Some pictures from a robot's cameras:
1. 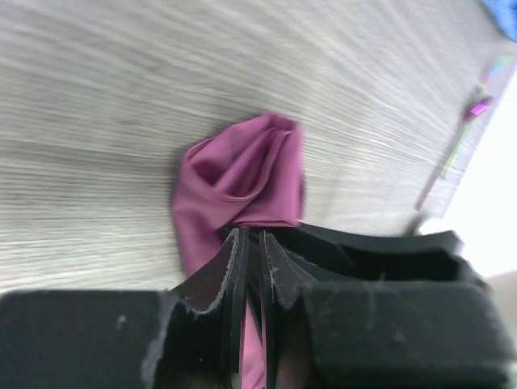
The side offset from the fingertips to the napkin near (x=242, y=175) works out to 6 millimetres left.
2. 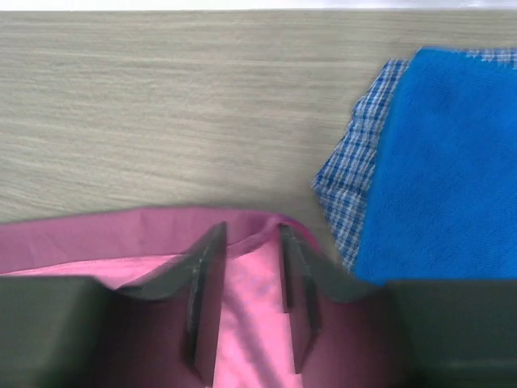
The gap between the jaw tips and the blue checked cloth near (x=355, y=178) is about 79 millimetres.
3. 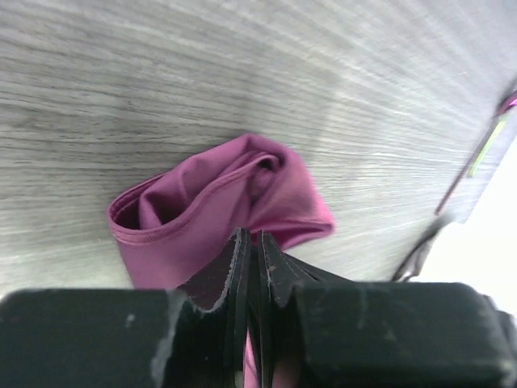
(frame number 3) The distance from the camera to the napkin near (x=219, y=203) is 147 millimetres.
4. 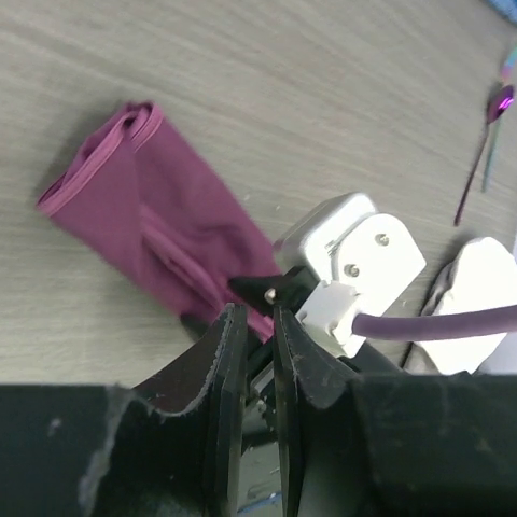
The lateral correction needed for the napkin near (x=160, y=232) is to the left.
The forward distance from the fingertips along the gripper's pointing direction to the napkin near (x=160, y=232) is 106 millimetres.
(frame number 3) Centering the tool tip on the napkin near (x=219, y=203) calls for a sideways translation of 15 millimetres left.
